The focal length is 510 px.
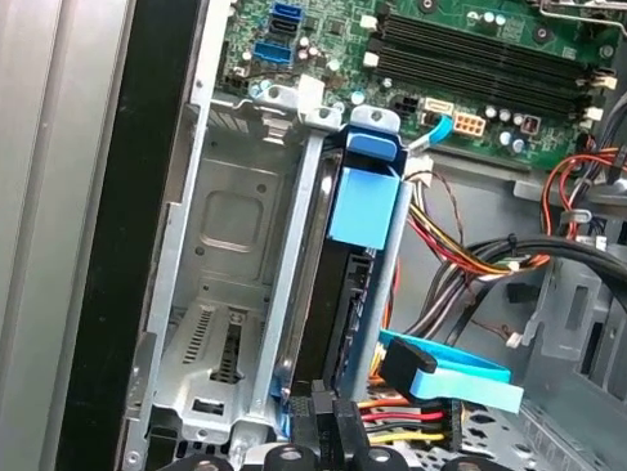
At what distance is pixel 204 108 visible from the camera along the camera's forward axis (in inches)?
6.56

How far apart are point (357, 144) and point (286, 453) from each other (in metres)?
0.105

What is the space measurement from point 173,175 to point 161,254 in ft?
0.088

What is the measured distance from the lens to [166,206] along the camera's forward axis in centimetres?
16.9

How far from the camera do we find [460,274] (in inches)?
11.93

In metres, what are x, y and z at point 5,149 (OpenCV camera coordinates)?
(-0.204, -0.057, 0.325)

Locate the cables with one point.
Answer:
[420, 408]

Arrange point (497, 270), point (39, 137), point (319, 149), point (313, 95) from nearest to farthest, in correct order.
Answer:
point (319, 149) → point (313, 95) → point (497, 270) → point (39, 137)

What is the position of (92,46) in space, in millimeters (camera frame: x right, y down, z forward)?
(-144, -123, 322)

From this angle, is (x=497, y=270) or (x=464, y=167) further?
(x=464, y=167)

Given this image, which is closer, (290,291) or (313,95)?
(290,291)

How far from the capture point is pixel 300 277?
0.197 m

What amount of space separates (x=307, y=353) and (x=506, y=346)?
0.228 meters

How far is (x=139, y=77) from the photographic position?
0.157 m

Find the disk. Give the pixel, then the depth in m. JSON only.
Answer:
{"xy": [345, 299], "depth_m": 0.195}

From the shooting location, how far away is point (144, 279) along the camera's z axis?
165 mm

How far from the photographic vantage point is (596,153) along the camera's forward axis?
31.9 cm

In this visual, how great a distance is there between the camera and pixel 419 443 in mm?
183

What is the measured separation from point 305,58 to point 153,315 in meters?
0.201
